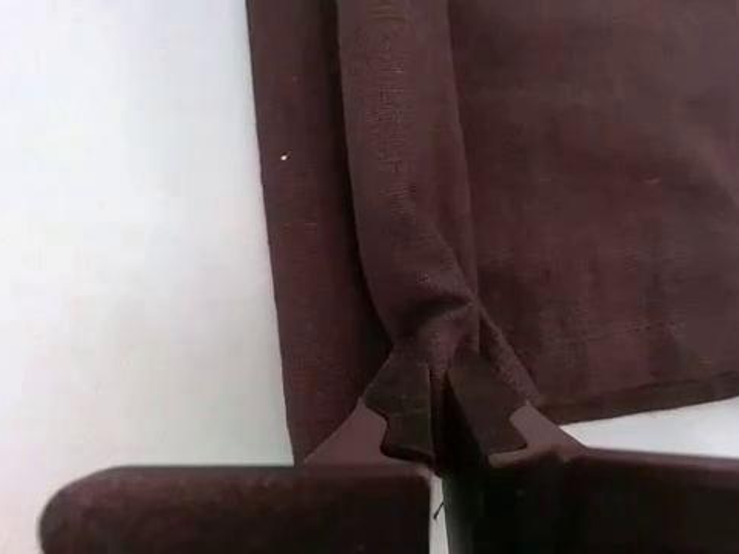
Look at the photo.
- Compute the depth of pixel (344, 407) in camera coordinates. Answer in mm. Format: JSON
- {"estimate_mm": 124}
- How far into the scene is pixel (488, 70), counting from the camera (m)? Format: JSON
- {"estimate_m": 0.147}
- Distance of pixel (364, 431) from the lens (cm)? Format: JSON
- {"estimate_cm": 6.5}
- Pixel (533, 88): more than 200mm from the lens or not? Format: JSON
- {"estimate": false}
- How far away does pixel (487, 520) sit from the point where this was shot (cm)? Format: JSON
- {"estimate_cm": 6.2}
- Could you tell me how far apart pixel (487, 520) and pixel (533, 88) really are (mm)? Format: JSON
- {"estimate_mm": 127}
